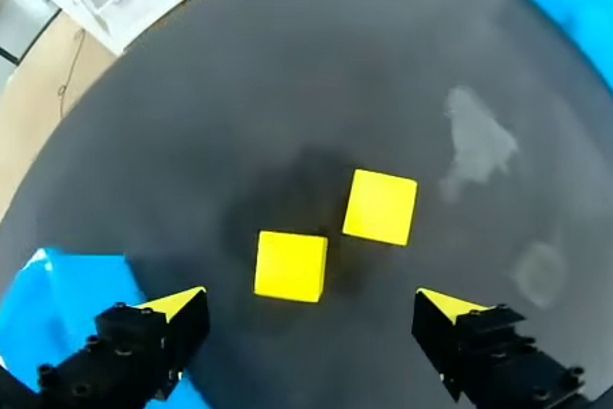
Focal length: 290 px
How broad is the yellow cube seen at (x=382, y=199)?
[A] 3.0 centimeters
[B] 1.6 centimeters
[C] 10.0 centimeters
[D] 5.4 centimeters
A
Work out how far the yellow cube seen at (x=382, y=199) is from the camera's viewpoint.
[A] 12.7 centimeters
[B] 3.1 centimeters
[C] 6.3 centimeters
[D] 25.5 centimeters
A
